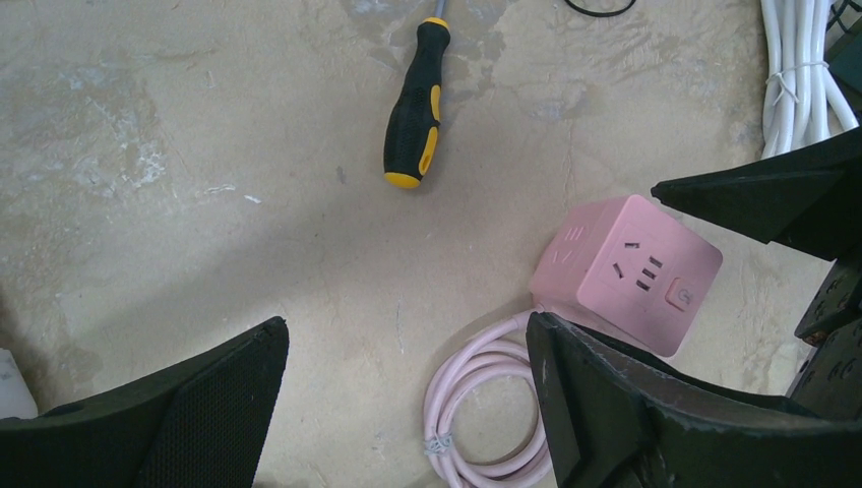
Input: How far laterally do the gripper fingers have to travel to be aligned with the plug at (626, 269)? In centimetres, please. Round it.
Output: It's 9 cm right.
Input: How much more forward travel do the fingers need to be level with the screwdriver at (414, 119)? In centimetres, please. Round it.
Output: About 13 cm.
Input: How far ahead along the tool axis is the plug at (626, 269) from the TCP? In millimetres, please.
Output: 44 mm or so.
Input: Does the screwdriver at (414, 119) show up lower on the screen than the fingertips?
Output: No.
